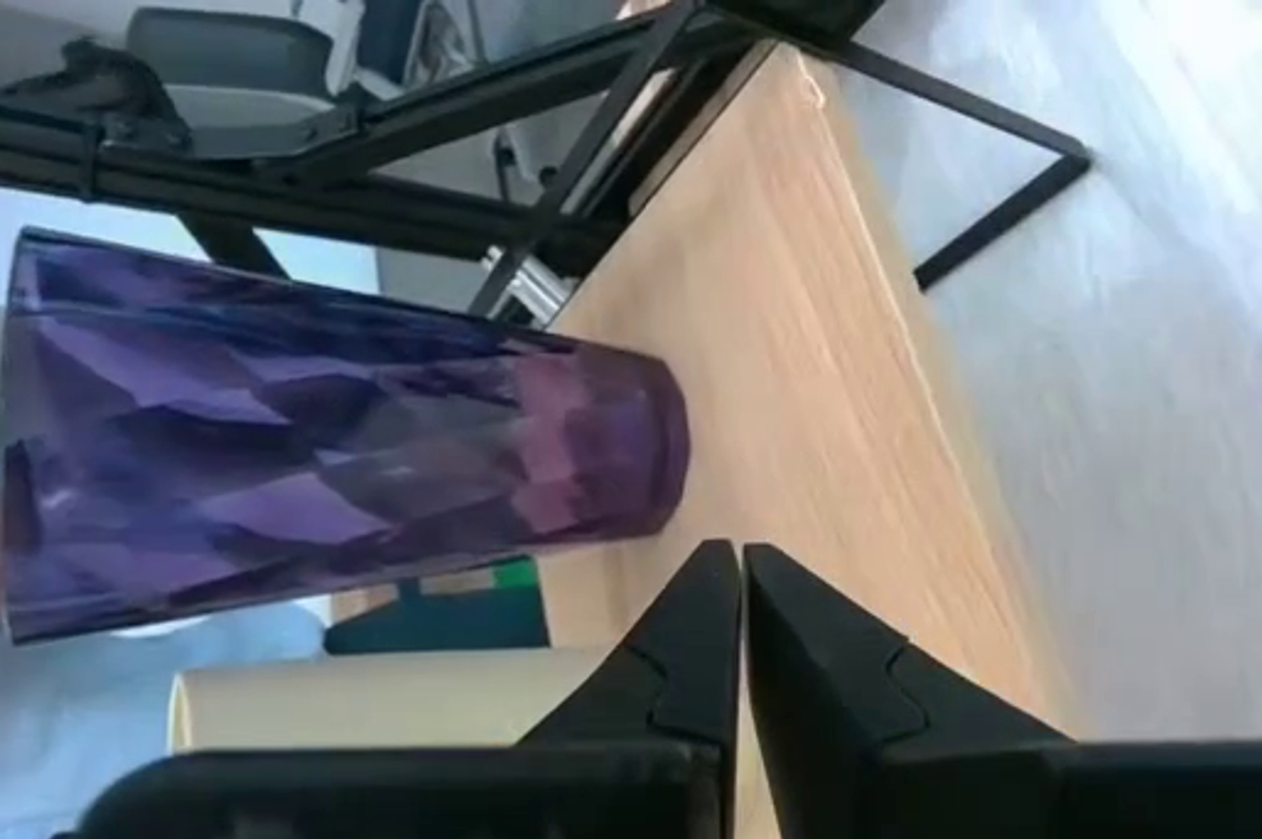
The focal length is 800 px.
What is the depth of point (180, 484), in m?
0.170
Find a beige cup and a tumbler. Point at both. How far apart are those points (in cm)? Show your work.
Beige cup: pixel (342, 712), depth ≈ 16.7 cm
Tumbler: pixel (342, 479), depth ≈ 19.0 cm
Offset in the image plane ≈ 4.9 cm
Depth offset = 19.0 - 16.7 = 2.3 cm
Distance = √(offset in the image plane² + depth offset²) = √(4.9² + 2.3²) = 5.4 cm
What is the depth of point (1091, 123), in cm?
29.6
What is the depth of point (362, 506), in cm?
19.3
